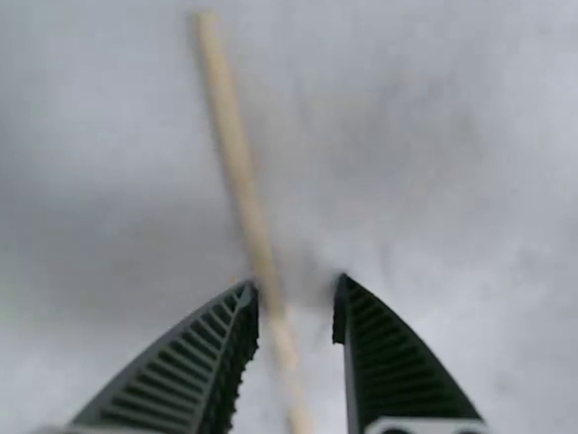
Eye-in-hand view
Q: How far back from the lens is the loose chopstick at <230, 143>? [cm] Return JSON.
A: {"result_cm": 10.3}
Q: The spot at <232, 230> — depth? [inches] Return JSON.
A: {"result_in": 4.6}
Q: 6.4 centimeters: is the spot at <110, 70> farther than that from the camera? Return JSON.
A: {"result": true}
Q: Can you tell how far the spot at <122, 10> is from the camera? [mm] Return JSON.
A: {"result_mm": 93}
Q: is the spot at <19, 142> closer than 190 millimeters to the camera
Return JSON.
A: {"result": true}
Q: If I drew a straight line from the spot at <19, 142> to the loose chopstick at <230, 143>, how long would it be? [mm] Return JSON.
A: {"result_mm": 50}
